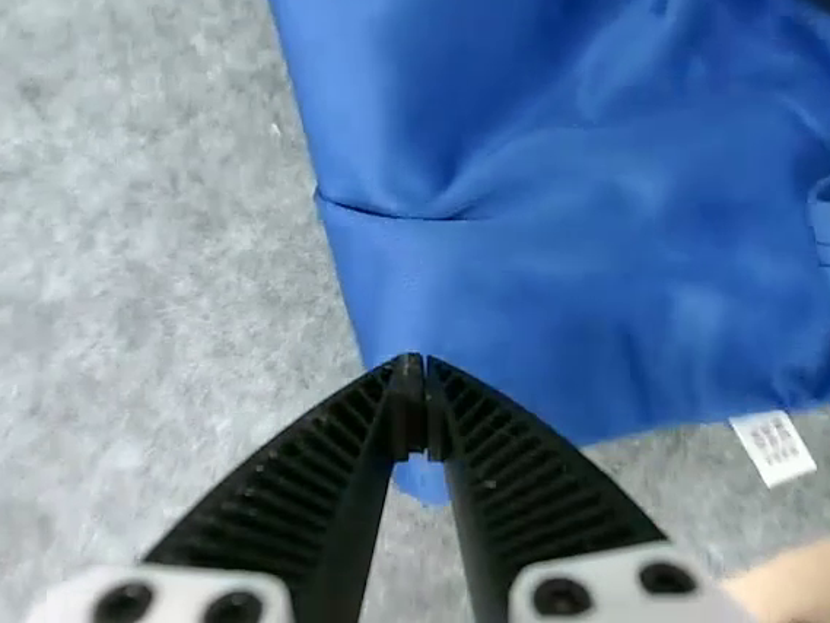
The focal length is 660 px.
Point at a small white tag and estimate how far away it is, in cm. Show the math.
Location: (769, 436)
Opposite edges: (751, 457), (797, 431)
Span in pixels = √((797 − 751)² + (457 − 431)²) = 53 px
Physical span ≈ 1.6 cm
Depth = focal length × physical span ÷ span in pixels = 660 × 1.6 ÷ 53 = 19.9 cm
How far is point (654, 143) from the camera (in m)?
0.185
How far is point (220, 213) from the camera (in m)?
0.192
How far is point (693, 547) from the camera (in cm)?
20.9
